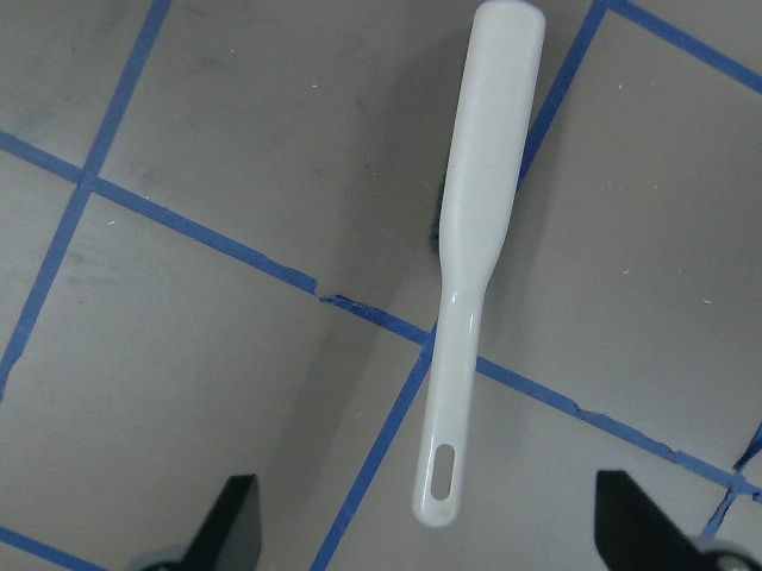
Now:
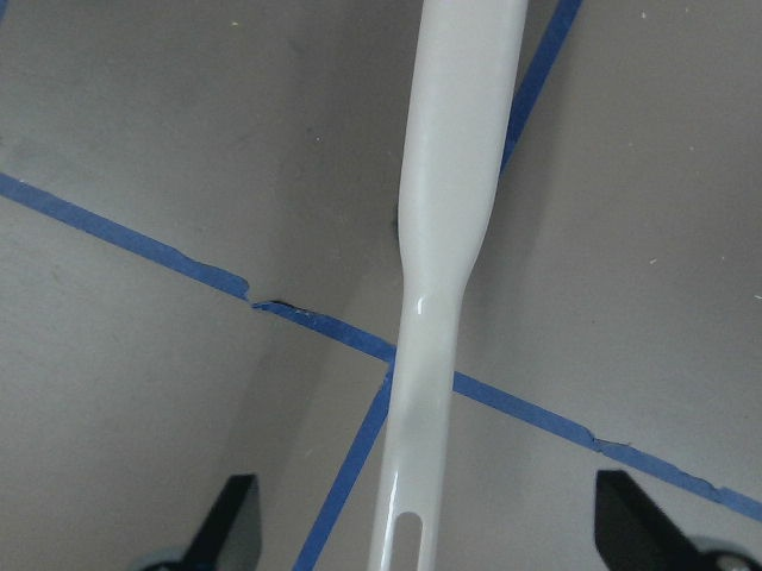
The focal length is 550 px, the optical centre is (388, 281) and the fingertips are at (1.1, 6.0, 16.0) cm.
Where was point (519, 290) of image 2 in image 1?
[523, 291]
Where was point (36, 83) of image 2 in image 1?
[162, 127]
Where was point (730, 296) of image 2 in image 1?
[684, 301]
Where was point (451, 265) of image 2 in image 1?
[477, 271]
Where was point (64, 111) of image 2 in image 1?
[183, 147]
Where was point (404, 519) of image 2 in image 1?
[442, 449]
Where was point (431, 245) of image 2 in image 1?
[463, 256]
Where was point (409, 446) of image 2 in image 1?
[446, 400]
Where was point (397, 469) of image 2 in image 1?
[436, 416]
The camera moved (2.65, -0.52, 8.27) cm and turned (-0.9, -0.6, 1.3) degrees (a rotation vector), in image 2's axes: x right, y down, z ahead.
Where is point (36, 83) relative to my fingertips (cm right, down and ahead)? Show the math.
Same point in image 1: (162, 127)
Lens distortion: small
Without the rotation = (162, 127) rotated by (0.9, 0.6, -1.3) degrees = (164, 123)
Parallax in x = 164 - 36 = 128 px
Pixels from centre = 164 - 388 = -224 px
Depth = (focal length * move right - pixels from centre * move ahead) / parallax = (550 * 2.65 - (-224) * 8.27) / 128 = (1457.5 - (-1852.48)) / 128 = 3309.98 / 128 = 25.9 cm
Right of the camera = (x - centre x) * depth / focal length = (36 - 388) * 25.9 / 550 = -16.6 cm
Down from the camera = (y - centre y) * depth / focal length = (83 - 281) * 25.9 / 550 = -9.3 cm
From the fingertips = (right, down, depth) - fingertips = (-16.6, -9.3, 25.9) - (1.1, 6.0, 16.0) = (-17.7, -15.3, 9.9) cm
If I closed now, would that point be between the fingertips? no
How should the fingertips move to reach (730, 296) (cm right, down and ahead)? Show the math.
Same point in image 1: (684, 301)
Lens distortion: small
Without the rotation = (684, 301) rotated by (0.9, 0.6, -1.3) degrees = (692, 286)
Parallax in x = 692 - 730 = -38 px
Pixels from centre = 692 - 388 = 304 px
Depth = (focal length * move right - pixels from centre * move ahead) / parallax = (550 * 2.65 - 304 * 8.27) / (-38) = (1457.5 - 2514.08) / (-38) = -1056.58 / (-38) = 27.8 cm
Right of the camera = (x - centre x) * depth / focal length = (730 - 388) * 27.8 / 550 = 17.3 cm
Down from the camera = (y - centre y) * depth / focal length = (296 - 281) * 27.8 / 550 = 0.8 cm
From the fingertips = (right, down, depth) - fingertips = (17.3, 0.8, 27.8) - (1.1, 6.0, 16.0) = (16.2, -5.2, 11.8) cm
If I closed now, would that point be between the fingertips? no
